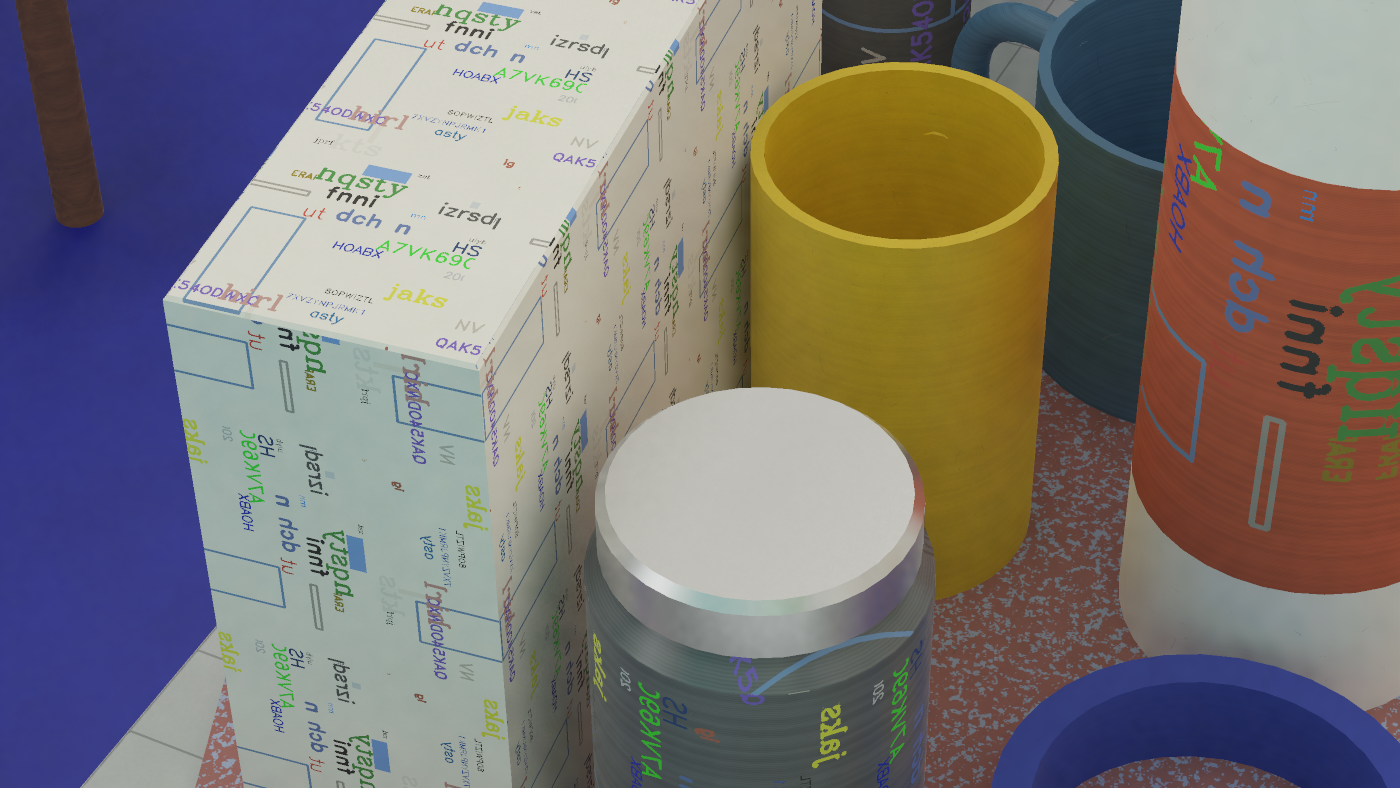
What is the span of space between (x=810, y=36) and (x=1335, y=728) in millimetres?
197

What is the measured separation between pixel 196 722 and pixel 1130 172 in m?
0.249

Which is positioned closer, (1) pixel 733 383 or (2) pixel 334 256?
(2) pixel 334 256

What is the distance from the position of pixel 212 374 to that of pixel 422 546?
0.050 metres

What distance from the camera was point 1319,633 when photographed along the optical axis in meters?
0.673

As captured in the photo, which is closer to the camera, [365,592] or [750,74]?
[365,592]

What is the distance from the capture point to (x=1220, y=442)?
64.9 cm

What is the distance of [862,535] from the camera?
1.867 ft

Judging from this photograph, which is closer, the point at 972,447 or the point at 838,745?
the point at 838,745

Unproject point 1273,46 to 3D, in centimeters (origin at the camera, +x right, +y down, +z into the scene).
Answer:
(10.8, -6.6, 58.2)

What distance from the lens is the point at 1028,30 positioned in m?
0.777

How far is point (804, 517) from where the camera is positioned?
0.573 m

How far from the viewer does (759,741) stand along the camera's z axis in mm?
575

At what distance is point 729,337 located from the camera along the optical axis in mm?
701

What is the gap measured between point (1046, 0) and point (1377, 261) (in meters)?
0.317

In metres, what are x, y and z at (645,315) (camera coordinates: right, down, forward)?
(-0.011, -0.016, 0.632)

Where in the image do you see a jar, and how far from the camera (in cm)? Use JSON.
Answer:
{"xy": [759, 599], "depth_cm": 55.7}

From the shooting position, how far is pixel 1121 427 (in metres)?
0.766
